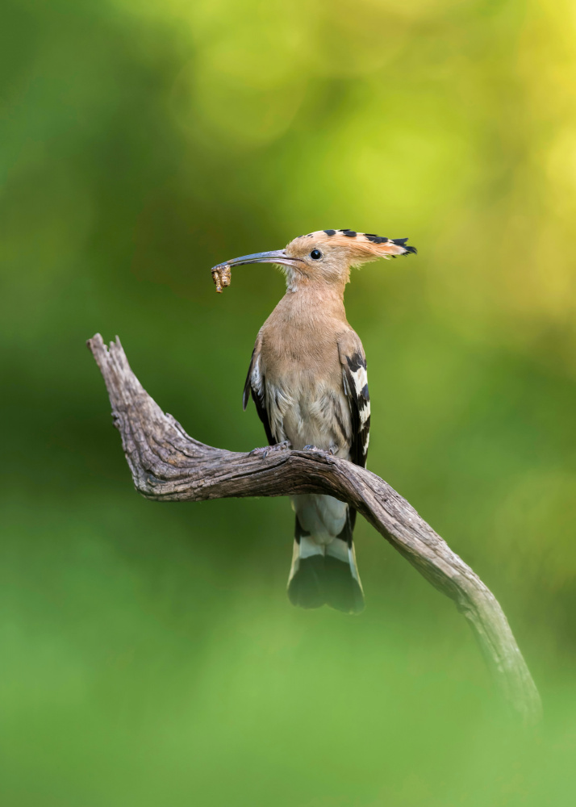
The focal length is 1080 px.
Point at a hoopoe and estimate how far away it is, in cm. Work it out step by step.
Position in the image: (316, 398)
Edge pixels: (313, 233), (323, 604)
Size in the image = sqrt((323 - 313)**2 + (604 - 233)**2) = 371 px
Physical size ~ 25.8 cm
Distance from the camera = focal length * physical size / size in the image = 1080 * 25.8 / 371 = 75.1 cm
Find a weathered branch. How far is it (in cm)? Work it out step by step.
Position in the image: (307, 472)
Edge pixels: (88, 343), (540, 701)
Size in the image = sqrt((540 - 88)**2 + (701 - 343)**2) = 577 px
Physical size ~ 36.2 cm
Distance from the camera = focal length * physical size / size in the image = 1080 * 36.2 / 577 = 67.8 cm
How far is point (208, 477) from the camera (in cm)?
70.3
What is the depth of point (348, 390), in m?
0.75
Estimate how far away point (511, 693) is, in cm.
62.2
